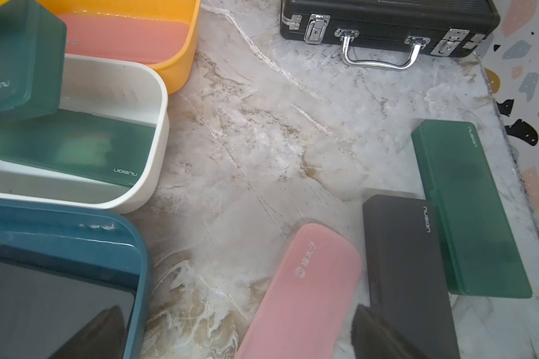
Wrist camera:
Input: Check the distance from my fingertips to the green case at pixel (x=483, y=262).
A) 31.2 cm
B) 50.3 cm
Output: A) 31.2 cm
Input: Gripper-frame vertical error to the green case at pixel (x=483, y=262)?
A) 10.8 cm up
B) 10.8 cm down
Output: B) 10.8 cm down
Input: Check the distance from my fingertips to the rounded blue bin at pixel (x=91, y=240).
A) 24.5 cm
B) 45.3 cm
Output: A) 24.5 cm
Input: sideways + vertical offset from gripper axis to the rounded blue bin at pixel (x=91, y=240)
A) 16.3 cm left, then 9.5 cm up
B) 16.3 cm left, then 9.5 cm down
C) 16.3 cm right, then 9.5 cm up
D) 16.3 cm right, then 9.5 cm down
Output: B) 16.3 cm left, then 9.5 cm down
